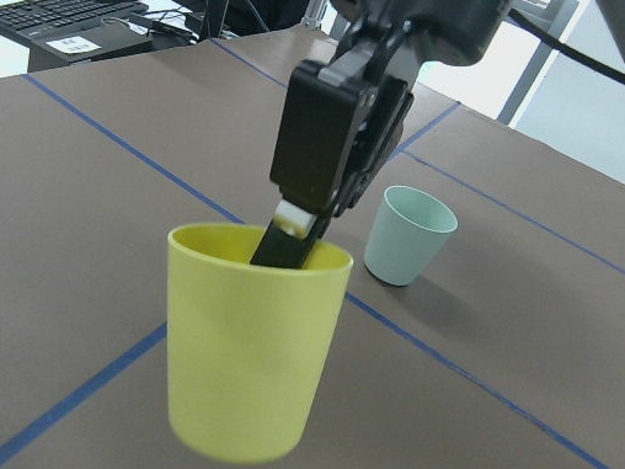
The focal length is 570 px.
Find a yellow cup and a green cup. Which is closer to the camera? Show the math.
Yellow cup: at (250, 328), depth ~ 22.8 cm
Green cup: at (395, 246), depth ~ 56.6 cm
Comparison: 22.8 < 56.6
Answer: yellow cup
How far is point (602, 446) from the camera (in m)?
0.50
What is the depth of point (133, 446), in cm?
36.6
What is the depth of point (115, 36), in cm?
103.4
